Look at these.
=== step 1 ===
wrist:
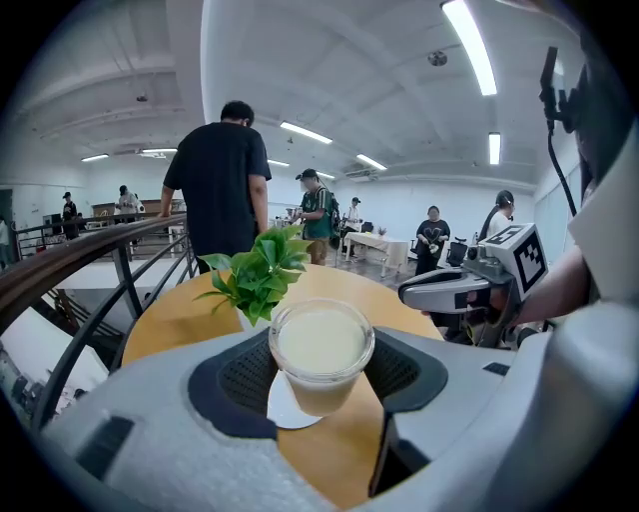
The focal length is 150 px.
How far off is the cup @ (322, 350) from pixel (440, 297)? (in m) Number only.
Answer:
0.15
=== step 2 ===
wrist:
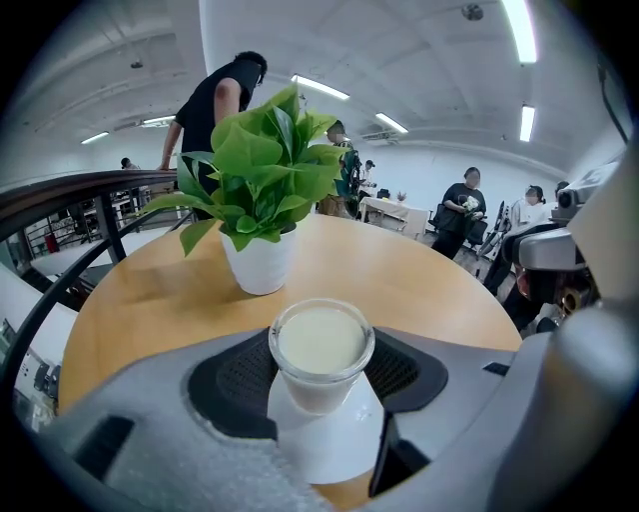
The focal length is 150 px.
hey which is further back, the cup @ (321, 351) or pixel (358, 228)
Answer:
pixel (358, 228)
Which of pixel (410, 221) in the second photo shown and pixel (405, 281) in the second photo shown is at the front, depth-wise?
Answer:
pixel (405, 281) in the second photo shown
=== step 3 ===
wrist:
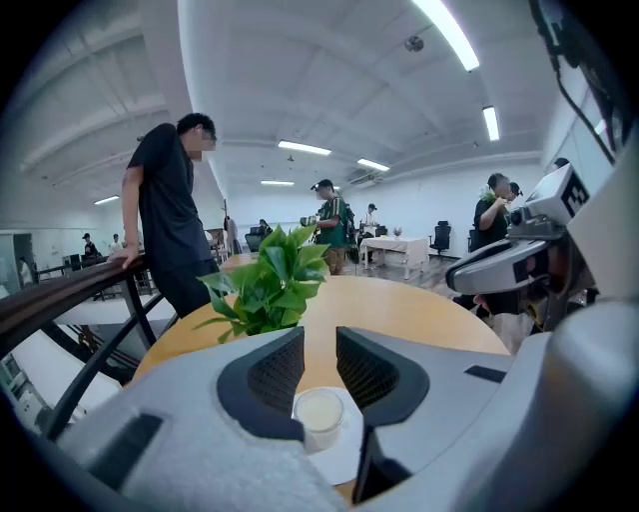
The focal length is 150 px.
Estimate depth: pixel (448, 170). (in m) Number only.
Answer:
3.33
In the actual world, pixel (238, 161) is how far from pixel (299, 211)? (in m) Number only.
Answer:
3.03
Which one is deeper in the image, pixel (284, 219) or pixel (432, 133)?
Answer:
pixel (284, 219)
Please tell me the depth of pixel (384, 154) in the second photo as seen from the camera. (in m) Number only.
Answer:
4.78
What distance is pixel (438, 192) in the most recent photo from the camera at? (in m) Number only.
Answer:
3.71
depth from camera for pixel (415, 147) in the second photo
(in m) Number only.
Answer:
3.87
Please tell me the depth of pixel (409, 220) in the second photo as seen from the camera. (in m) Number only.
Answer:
2.44
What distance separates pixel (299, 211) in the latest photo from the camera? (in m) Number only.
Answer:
6.24
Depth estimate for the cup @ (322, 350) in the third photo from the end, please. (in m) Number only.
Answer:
0.07
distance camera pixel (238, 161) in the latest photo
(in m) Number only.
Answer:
4.02
